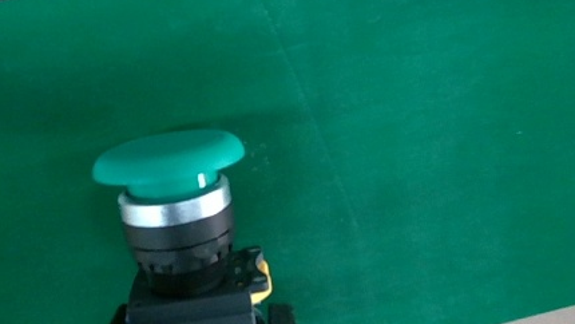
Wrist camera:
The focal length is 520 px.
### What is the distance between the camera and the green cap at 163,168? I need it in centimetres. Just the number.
12.9

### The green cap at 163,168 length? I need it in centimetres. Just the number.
4.0

